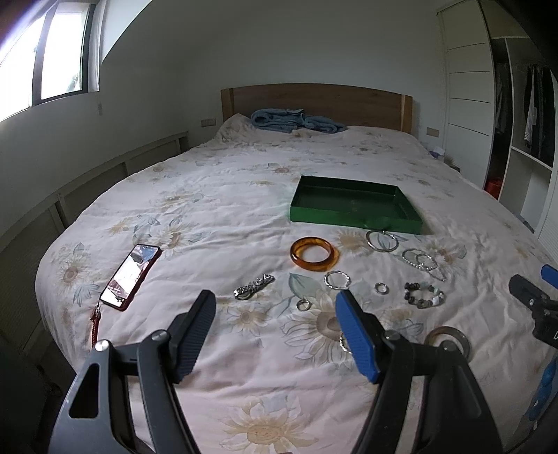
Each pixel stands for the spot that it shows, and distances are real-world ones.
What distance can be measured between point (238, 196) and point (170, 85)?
73.11 inches

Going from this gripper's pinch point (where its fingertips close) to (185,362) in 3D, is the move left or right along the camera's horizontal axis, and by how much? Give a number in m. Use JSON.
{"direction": "left", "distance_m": 0.035}

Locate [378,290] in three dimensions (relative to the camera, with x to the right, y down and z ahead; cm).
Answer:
(15.1, 8.3, 28.6)

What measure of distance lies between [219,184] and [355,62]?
1867mm

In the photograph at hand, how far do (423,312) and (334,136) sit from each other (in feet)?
4.954

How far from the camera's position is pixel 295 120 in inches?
59.00

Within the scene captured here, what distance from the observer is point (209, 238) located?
0.417 m

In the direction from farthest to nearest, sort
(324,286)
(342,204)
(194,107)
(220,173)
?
1. (194,107)
2. (220,173)
3. (342,204)
4. (324,286)

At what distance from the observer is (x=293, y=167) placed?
2.657 feet

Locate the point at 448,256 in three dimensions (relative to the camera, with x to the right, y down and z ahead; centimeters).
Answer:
(34.9, 4.3, 33.1)

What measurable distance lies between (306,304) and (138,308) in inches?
10.43

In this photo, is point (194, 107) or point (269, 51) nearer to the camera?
point (269, 51)

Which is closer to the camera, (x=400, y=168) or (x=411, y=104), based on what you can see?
(x=400, y=168)

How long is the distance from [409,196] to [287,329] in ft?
1.851

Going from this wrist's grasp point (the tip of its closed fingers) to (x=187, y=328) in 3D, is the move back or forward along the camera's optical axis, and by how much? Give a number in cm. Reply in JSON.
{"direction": "back", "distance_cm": 5.3}

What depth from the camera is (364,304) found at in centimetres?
26.9

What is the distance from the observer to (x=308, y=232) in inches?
16.62

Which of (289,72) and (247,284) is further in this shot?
(289,72)

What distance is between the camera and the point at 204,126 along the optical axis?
195.7 cm

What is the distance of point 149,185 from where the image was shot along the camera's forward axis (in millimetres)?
685

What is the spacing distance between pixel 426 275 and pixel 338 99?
185.0cm

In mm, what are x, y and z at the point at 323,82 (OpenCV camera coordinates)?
(431, -1403, 1584)

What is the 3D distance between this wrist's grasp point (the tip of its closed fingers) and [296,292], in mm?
182

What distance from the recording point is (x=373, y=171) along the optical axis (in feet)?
2.510

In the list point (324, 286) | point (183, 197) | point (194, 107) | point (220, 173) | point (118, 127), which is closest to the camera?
point (324, 286)

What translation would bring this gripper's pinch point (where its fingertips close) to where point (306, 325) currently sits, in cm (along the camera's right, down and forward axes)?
(3.8, 7.8, 11.9)

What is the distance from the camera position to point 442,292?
10.31 inches
